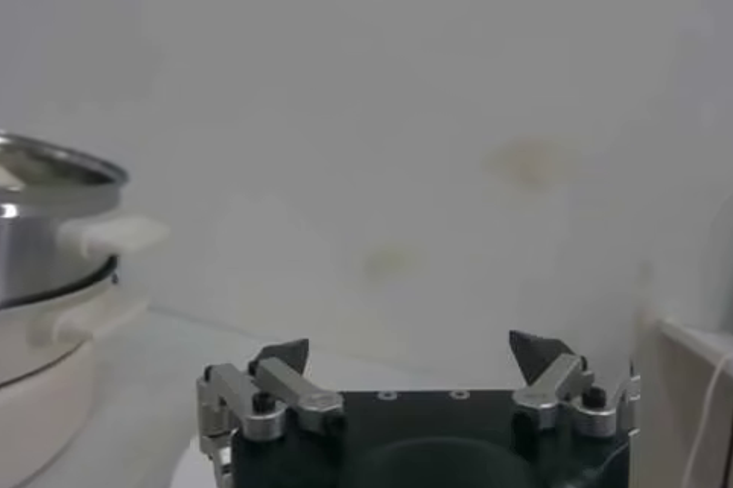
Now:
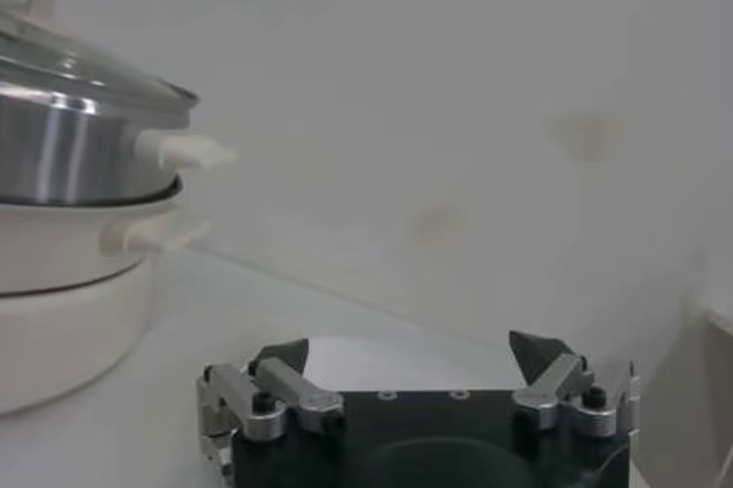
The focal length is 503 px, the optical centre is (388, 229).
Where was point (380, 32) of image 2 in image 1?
[316, 85]
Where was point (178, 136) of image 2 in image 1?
[102, 223]
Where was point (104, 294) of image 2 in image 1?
[43, 385]
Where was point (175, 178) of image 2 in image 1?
[110, 257]
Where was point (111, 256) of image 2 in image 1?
[43, 348]
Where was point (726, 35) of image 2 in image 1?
[642, 60]
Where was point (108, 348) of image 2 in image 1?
[55, 436]
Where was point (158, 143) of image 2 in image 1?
[80, 235]
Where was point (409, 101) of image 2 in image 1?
[351, 148]
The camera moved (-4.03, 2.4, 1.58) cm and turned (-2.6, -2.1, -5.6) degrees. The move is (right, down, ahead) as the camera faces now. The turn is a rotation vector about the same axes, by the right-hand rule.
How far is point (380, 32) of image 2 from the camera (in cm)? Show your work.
In image 1: (316, 85)
Lens distortion: small
Corrected for the turn = (316, 85) rotated by (2.6, 2.1, 5.6) degrees = (349, 55)
Disparity in x = 349 − 380 = -31 px
Pixels from centre = 349 − 388 = -39 px
Depth = (focal length × move right − pixels from centre × move ahead) / disparity = (503 × (-4.03) − (-39) × 1.58) / (-31) = (-2027.09 − (-61.62)) / (-31) = -1965.47 / (-31) = 63.4 cm
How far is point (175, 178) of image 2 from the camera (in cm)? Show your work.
In image 1: (110, 257)
Lens distortion: small
Corrected for the turn = (110, 257) rotated by (2.6, 2.1, 5.6) degrees = (133, 208)
Disparity in x = 133 − 175 = -42 px
Pixels from centre = 133 − 388 = -255 px
Depth = (focal length × move right − pixels from centre × move ahead) / disparity = (503 × (-4.03) − (-255) × 1.58) / (-42) = (-2027.09 − (-402.9)) / (-42) = -1624.19 / (-42) = 38.7 cm
